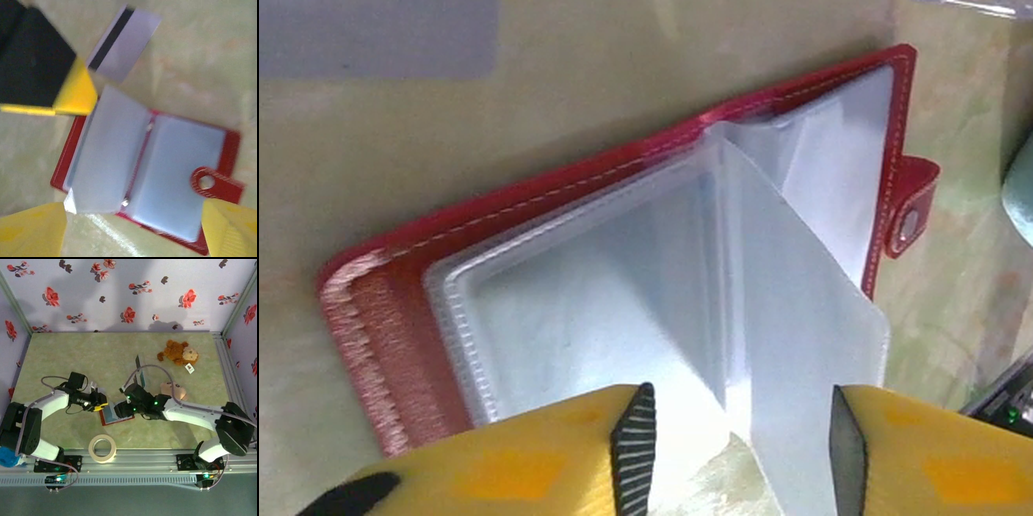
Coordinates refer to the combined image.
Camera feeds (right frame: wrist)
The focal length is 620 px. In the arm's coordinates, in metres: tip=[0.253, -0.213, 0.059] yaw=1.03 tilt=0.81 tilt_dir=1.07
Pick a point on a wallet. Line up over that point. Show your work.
Wallet: at (402, 348)
Spot straight below the gripper: (598, 273)
Gap right in the picture ≈ -0.035 m
Gap up in the picture ≈ 0.000 m
Picture right, in the arm's axes = (cos(yaw), sin(yaw)) = (cos(1.03), sin(1.03)) = (0.515, 0.857)
Picture up, in the arm's axes = (-sin(yaw), cos(yaw)) = (-0.857, 0.515)
Move = gap right × picture right + gap up × picture up = -0.035 × (0.515, 0.857) + 0.000 × (-0.857, 0.515) = (-0.018, -0.030) m
Goal = tip + move = (0.253, -0.213) + (-0.018, -0.030) = (0.235, -0.243) m
Distance to move = √((-0.018)² + (-0.030)²) = 0.035 m
Lined up already (within 0.02 m)? 0.035 ≥ 0.02, so no
